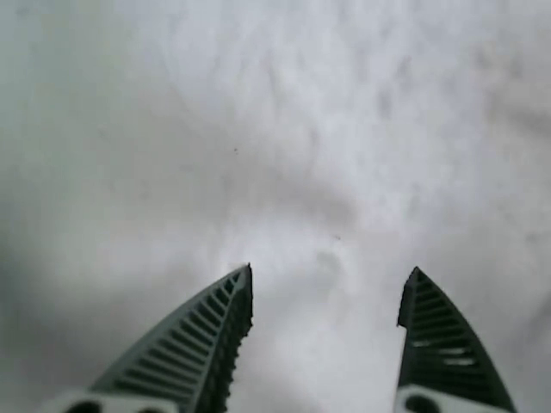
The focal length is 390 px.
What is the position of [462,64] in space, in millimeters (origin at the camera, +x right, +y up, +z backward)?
(64, 48, -133)

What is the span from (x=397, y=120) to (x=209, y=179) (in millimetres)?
71

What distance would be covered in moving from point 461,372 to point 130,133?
12.8 centimetres

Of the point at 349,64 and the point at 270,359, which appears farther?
the point at 270,359

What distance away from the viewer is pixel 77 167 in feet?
0.481

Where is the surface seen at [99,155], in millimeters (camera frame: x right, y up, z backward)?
(-66, 19, -145)

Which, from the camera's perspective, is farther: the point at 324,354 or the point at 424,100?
the point at 324,354

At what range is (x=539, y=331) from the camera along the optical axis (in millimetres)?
151

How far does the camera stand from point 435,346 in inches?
3.83

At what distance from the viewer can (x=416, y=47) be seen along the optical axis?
0.133 metres

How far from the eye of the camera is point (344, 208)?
0.145 meters

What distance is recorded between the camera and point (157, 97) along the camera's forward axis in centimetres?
14.0

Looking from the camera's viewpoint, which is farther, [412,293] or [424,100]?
[424,100]

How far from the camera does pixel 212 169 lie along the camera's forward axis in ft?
0.474

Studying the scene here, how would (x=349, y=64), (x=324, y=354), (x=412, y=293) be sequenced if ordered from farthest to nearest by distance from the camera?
(x=324, y=354), (x=349, y=64), (x=412, y=293)

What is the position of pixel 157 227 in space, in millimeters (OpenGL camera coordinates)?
(-46, -8, -150)

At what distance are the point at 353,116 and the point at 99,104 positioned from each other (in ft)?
0.301

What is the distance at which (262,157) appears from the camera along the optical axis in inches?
5.62

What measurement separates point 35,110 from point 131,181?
43mm

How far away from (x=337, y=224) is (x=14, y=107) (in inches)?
5.01

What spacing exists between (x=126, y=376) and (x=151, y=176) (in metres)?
0.082

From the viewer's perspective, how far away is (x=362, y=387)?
15.9cm

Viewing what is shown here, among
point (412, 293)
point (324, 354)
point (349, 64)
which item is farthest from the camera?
point (324, 354)
